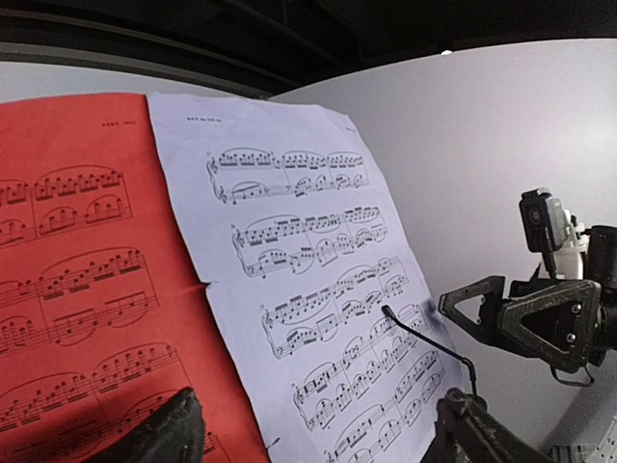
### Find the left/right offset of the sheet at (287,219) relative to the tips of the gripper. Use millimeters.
left: 21 millimeters

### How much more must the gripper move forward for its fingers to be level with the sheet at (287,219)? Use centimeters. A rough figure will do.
13 centimeters

